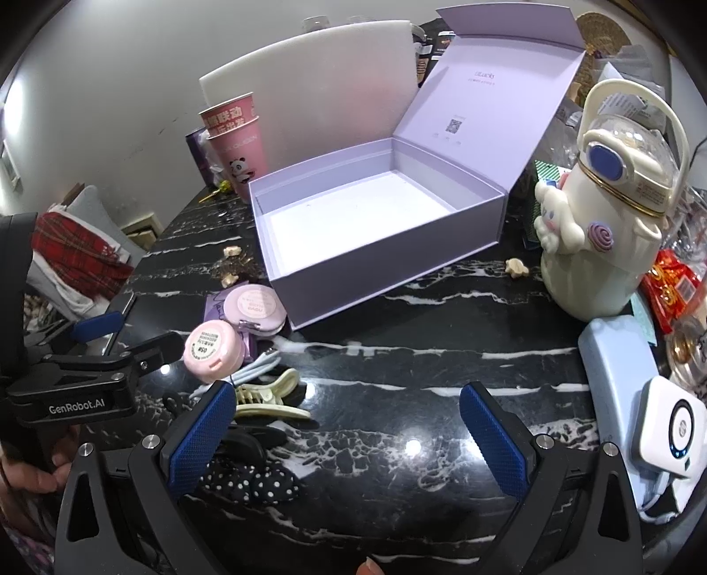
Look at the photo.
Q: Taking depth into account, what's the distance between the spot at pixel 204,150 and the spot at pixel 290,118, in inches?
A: It's about 8.5 in.
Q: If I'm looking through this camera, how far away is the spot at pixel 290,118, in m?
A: 0.348 m, roughly.
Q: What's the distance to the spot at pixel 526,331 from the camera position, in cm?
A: The spot at pixel 526,331 sits about 18.5 cm away.
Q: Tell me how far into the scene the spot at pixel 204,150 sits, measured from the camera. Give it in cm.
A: The camera is 42.9 cm from the spot at pixel 204,150.
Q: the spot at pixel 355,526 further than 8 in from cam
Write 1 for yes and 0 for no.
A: 0
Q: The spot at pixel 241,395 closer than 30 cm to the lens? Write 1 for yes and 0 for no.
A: 1
